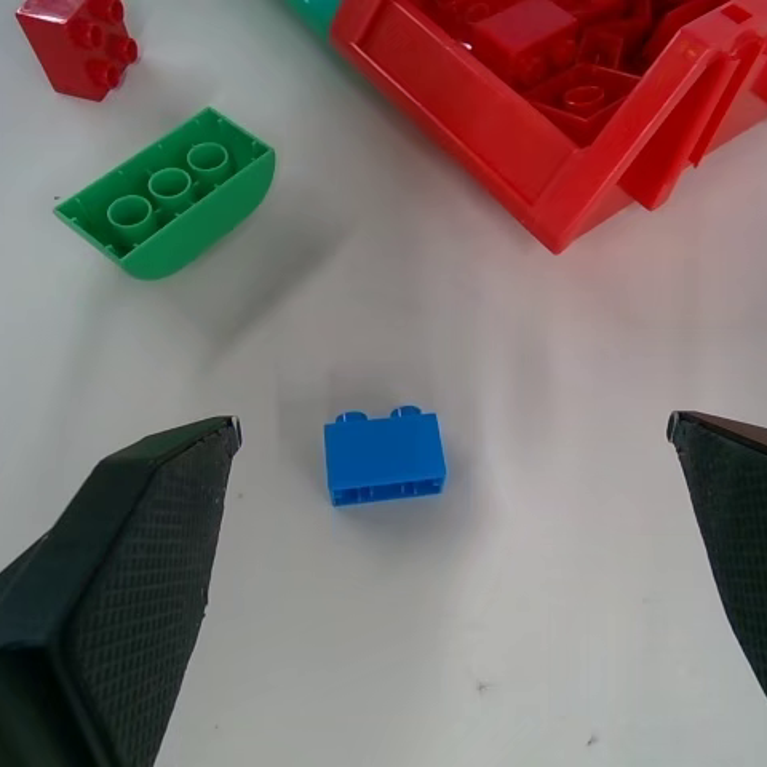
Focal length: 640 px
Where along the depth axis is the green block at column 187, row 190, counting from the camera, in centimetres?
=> 18.9 cm.
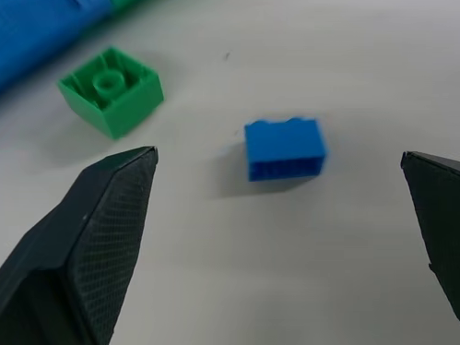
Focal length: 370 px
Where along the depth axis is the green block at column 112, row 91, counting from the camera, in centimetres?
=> 16.6 cm.
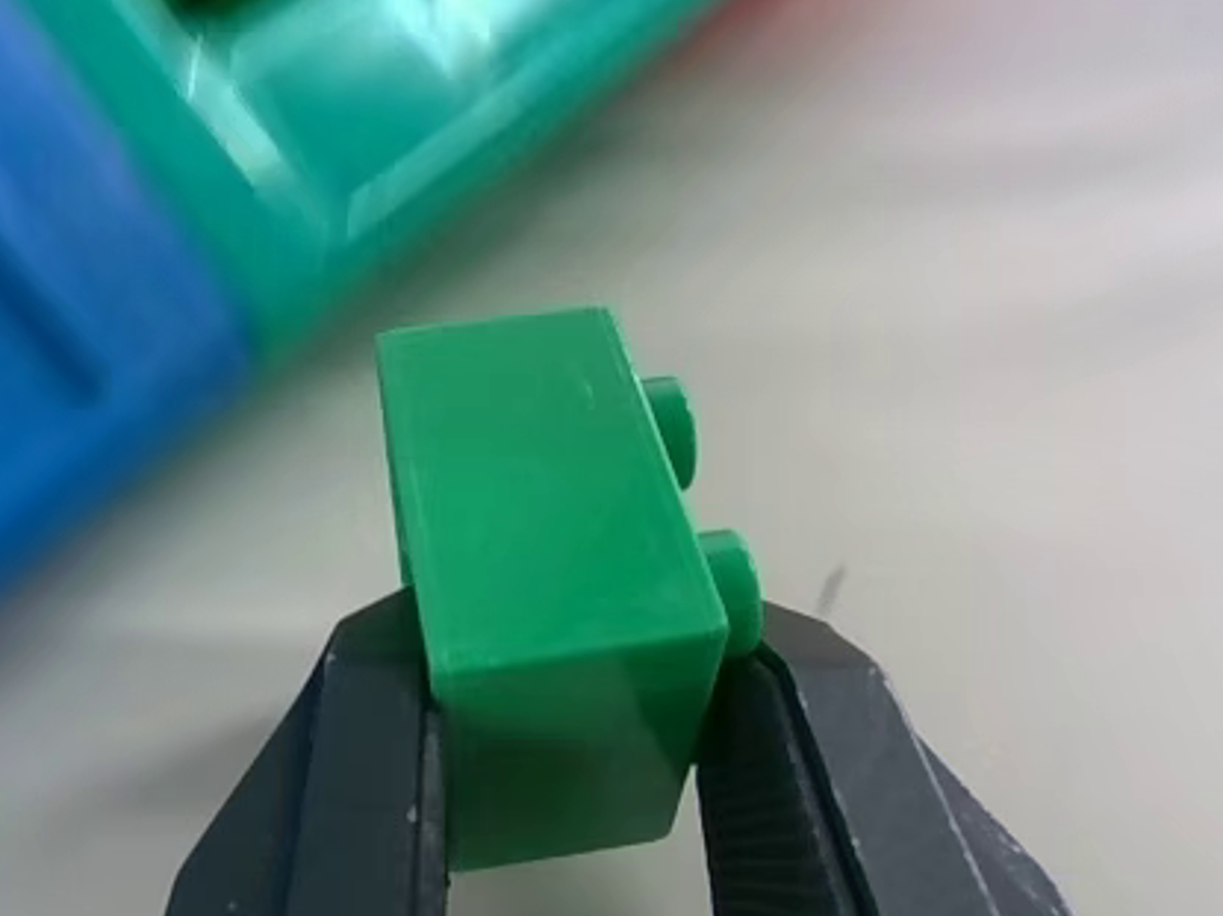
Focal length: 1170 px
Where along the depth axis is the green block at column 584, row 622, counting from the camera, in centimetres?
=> 7.5 cm.
